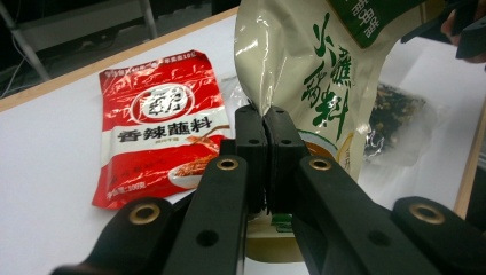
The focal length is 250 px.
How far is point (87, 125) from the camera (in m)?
0.32
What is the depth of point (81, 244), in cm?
21.3
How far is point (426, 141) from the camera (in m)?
0.29
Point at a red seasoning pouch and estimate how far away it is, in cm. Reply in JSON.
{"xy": [166, 128], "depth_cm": 30.7}
